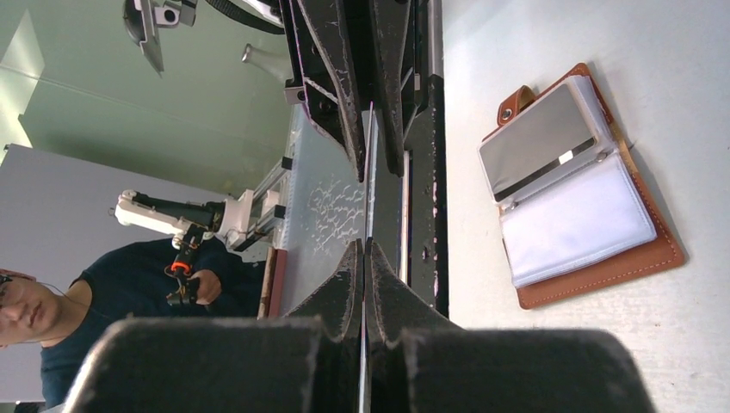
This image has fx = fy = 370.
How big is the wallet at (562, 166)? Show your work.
Real size ~ 14.3 cm
Edges: (538, 95), (604, 286)
Size in the image = sqrt((604 - 538)**2 + (286 - 95)**2) = 202 px
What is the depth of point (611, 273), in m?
0.220
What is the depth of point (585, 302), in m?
0.234
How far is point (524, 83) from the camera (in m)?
0.321
